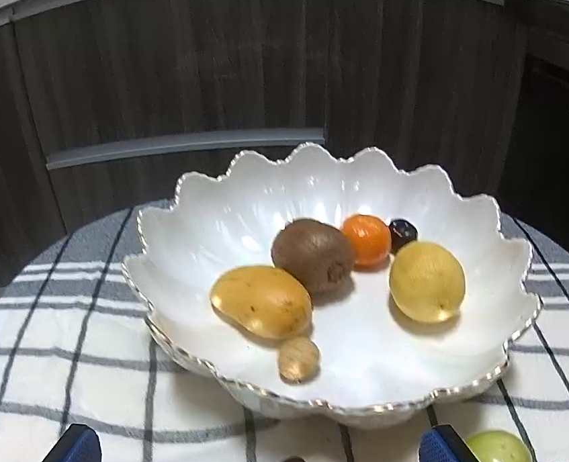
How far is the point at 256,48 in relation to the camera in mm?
708

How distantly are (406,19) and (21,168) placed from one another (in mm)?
834

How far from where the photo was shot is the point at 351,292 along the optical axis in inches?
12.32

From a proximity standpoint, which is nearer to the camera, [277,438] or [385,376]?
[277,438]

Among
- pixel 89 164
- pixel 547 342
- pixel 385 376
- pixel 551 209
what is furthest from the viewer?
pixel 89 164

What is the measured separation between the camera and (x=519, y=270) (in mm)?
256

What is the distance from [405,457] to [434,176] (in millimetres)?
245

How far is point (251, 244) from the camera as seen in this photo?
1.181 feet

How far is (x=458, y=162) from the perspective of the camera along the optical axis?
2.790 ft

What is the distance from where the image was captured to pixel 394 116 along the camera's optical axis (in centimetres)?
79.5

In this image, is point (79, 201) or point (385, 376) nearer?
point (385, 376)

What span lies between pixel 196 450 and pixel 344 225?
0.667 ft

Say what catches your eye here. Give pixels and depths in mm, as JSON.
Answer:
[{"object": "mango", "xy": [260, 301], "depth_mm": 259}, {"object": "small longan", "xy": [299, 357], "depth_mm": 235}, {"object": "white scalloped bowl", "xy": [501, 286], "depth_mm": 267}, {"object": "dark cherry", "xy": [401, 232], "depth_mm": 340}, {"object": "green fruit", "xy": [504, 457], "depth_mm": 160}, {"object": "mandarin", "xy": [365, 240], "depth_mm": 322}]

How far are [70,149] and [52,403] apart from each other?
0.68m

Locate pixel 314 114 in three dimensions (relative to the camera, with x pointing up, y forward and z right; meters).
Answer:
(0.230, 0.788, 0.059)

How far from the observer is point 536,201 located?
2.329 feet

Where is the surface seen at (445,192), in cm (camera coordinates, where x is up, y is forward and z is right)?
(3.9, 35.0, 14.2)

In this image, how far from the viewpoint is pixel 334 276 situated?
0.29 meters
